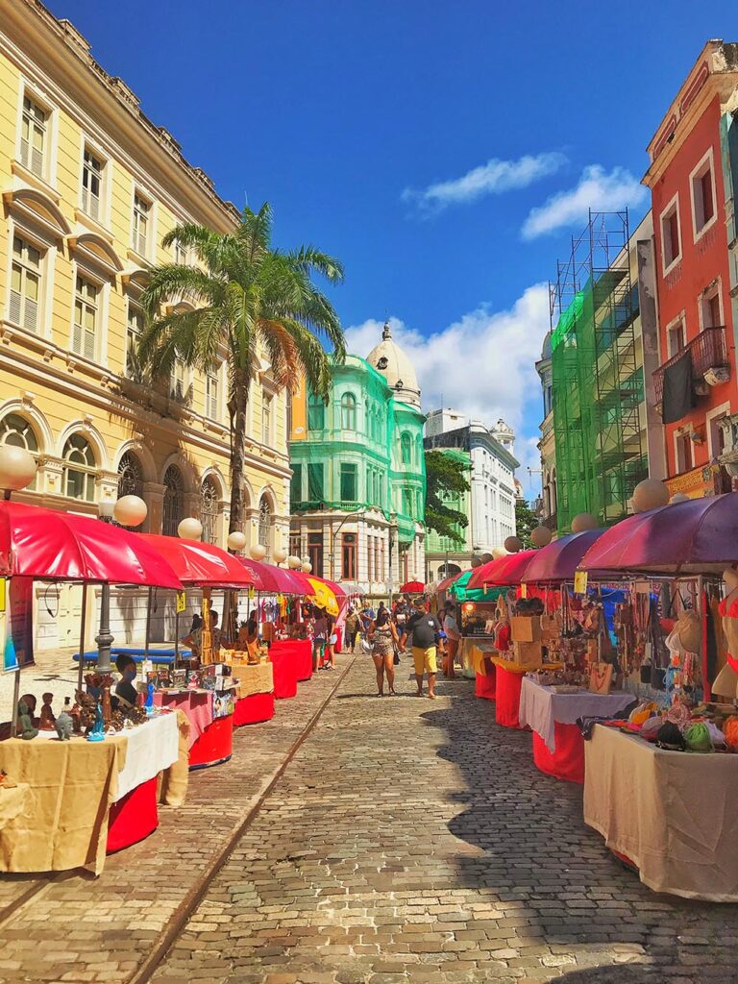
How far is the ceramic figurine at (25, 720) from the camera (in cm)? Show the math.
Opposite edges: (25, 694), (27, 740)
Physical size ≈ 34.1 cm
Apparent size = sqrt((27 - 25)^2 + (740 - 694)^2) = 46 px
Focal length ≈ 760 px
Distance from the camera = focal length * physical size / apparent size = 760 * 34.1 / 46 = 563.4 cm
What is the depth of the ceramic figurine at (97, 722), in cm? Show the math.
Opposite edges: (101, 704), (88, 742)
Physical size ≈ 29.6 cm
Apparent size = sqrt((101 - 88)^2 + (742 - 704)^2) = 40 px
Distance from the camera = focal length * physical size / apparent size = 760 * 29.6 / 40 = 562.4 cm
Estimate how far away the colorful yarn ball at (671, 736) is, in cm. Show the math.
Opposite edges: (656, 739), (685, 739)
Physical size ≈ 18.6 cm
Apparent size = 685 - 656 = 29 px
Distance from the camera = focal length * physical size / apparent size = 760 * 18.6 / 29 = 487.4 cm
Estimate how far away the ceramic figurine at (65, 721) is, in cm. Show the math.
Opposite edges: (64, 697), (64, 740)
Physical size ≈ 31.5 cm
Apparent size = 740 - 697 = 43 px
Distance from the camera = focal length * physical size / apparent size = 760 * 31.5 / 43 = 556.7 cm
